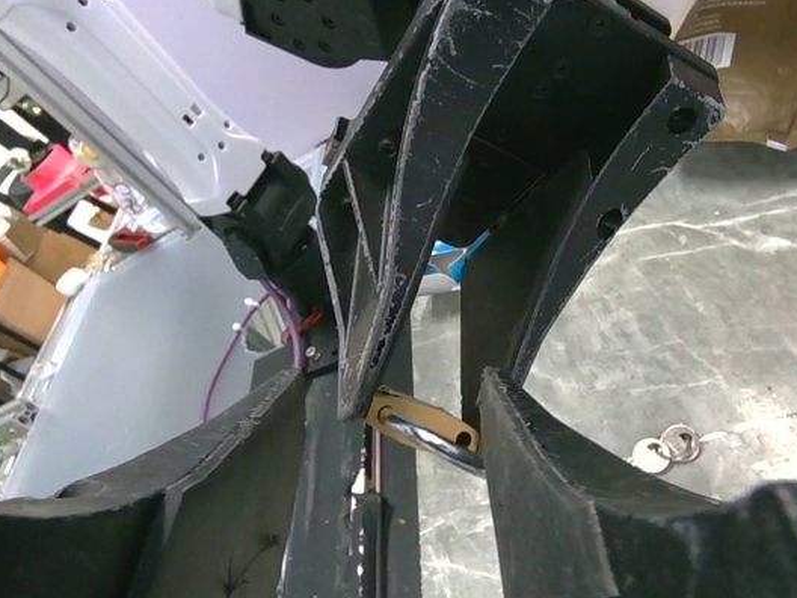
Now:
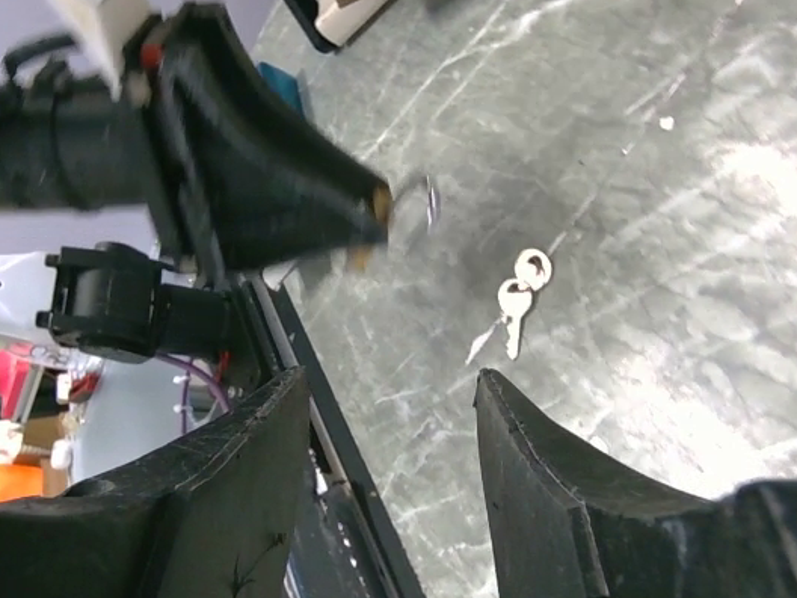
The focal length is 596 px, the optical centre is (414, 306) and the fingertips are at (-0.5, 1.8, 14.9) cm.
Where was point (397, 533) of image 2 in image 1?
[421, 573]
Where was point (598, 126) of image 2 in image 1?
out of view
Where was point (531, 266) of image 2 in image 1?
[680, 440]
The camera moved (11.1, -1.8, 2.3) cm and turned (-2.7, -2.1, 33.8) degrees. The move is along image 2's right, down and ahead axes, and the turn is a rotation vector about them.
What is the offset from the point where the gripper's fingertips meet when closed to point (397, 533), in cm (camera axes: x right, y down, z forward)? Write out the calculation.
Same point in image 1: (421, 573)
Lens distortion: small
With the camera's turn undone = (421, 573) rotated by (2.7, 2.1, -33.8) degrees = (579, 489)
Disparity in x = 579 − 397 = 182 px
Pixels from centre = 579 − 414 = 165 px
Depth = (focal length × move right − pixels from centre × move ahead) / disparity = (596 × 11.1 − 165 × 2.3) / 182 = (6615.6 − 379.5) / 182 = 6236.1 / 182 = 34.3 cm
Right of the camera = (x − centre x) × depth / focal length = (397 − 414) × 34.3 / 596 = -1.0 cm
Down from the camera = (y − centre y) × depth / focal length = (533 − 306) × 34.3 / 596 = 13.1 cm
From the fingertips = (right, down, depth) − fingertips = (-1.0, 13.1, 34.3) − (-0.5, 1.8, 14.9) = (-0.5, 11.3, 19.4) cm
Between the fingers? no
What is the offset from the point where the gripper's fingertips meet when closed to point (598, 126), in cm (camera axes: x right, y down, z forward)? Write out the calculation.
Same point in image 1: out of view, so can't triangulate
Depth ≈ 28.5 cm
Right of the camera = (x − centre x) × depth / focal length = (598 − 414) × 28.5 / 596 = 8.8 cm
Down from the camera = (y − centre y) × depth / focal length = (126 − 306) × 28.5 / 596 = -8.6 cm
From the fingertips = (right, down, depth) − fingertips = (8.8, -8.6, 28.5) − (-0.5, 1.8, 14.9) = (9.3, -10.4, 13.6) cm
Between the fingers? no
